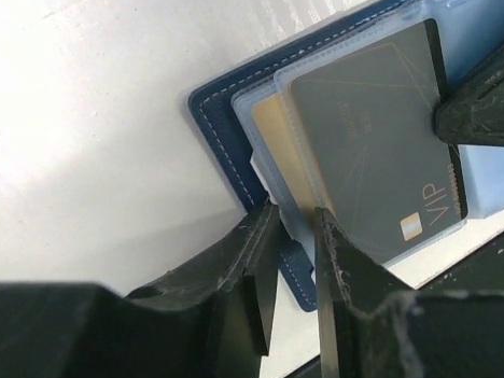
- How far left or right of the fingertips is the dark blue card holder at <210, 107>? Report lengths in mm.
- I'd say 25 millimeters to the left.
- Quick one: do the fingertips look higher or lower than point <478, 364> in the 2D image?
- The fingertips are higher in the 2D image.
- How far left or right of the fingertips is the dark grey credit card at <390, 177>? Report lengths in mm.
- I'd say 35 millimeters to the right.
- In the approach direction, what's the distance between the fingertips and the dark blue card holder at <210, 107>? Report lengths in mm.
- Something like 14 millimeters.
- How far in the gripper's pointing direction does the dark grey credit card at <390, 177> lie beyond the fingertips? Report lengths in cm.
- About 1.5 centimeters, forward only.
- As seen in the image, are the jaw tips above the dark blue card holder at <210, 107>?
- No.
